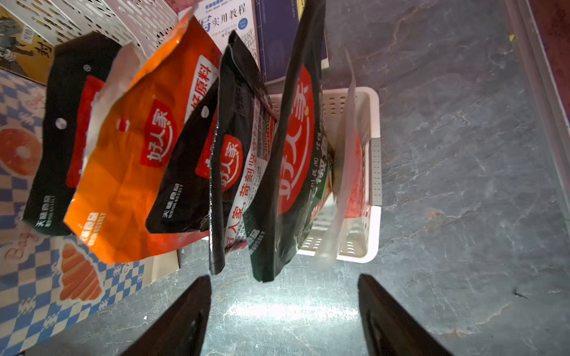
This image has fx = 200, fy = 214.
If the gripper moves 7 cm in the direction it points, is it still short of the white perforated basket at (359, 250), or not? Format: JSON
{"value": true}

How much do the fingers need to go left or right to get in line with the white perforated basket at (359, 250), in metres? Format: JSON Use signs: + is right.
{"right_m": 0.102}

